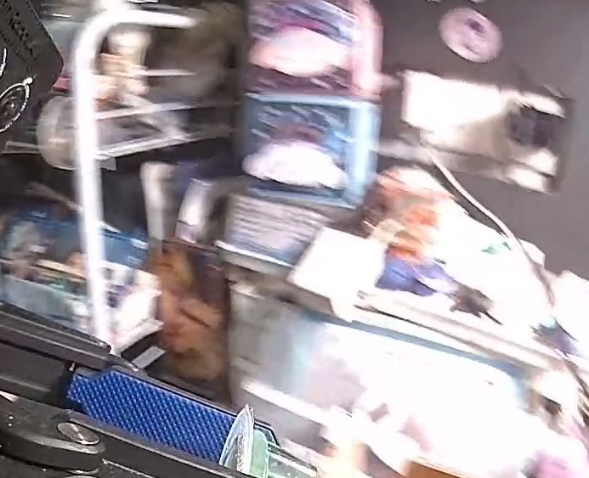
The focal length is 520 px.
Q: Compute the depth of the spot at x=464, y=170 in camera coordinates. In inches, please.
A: Approximately 20.7 inches.
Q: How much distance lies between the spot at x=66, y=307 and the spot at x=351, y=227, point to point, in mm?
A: Approximately 275 millimeters.
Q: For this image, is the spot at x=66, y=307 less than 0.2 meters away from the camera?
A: No.
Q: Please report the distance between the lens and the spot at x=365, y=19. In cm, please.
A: Approximately 42.4 centimeters.
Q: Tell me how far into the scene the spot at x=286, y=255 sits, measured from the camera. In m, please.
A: Approximately 0.452 meters.
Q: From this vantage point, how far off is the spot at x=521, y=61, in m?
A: Approximately 0.465 meters.
